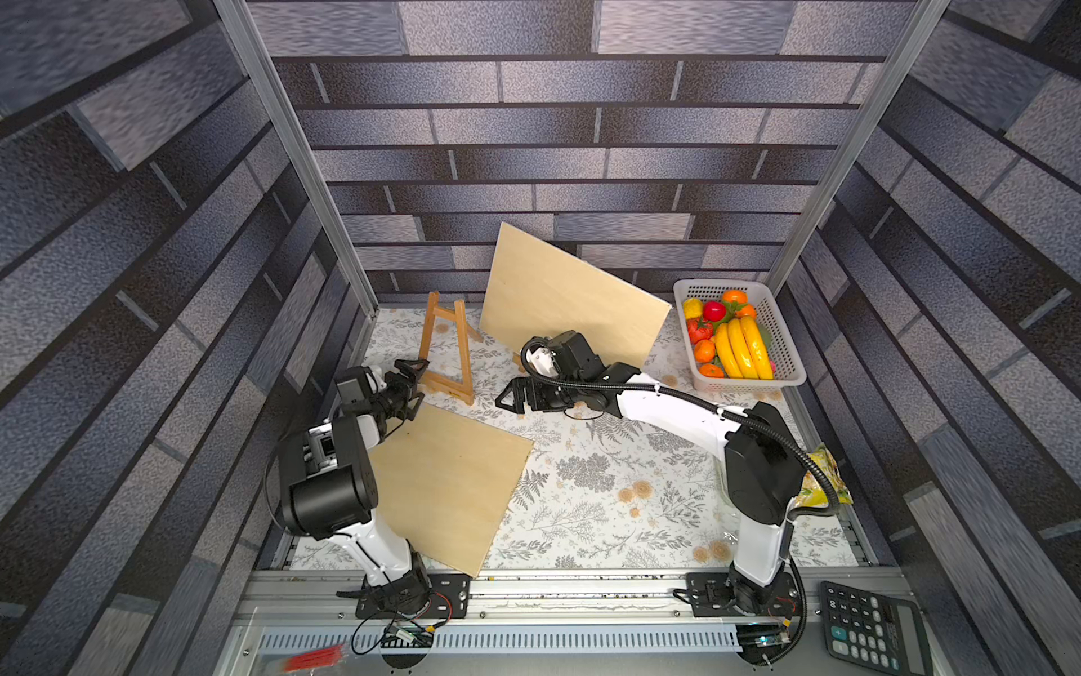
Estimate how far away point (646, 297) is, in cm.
81.6
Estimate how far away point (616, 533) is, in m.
0.829
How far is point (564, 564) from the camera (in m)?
0.793
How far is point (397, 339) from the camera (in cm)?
115.6
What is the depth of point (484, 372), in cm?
108.8
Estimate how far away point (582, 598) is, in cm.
76.7
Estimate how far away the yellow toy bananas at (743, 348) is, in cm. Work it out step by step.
Actual size ~ 15.5 cm
Edges: (736, 318), (750, 379)
Apparent size = sqrt((750 - 736)**2 + (379 - 318)**2) = 63 px
Focal length ~ 410 px
Depth = focal length * actual size / apparent size = 410 * 15.5 / 63 = 100.9 cm
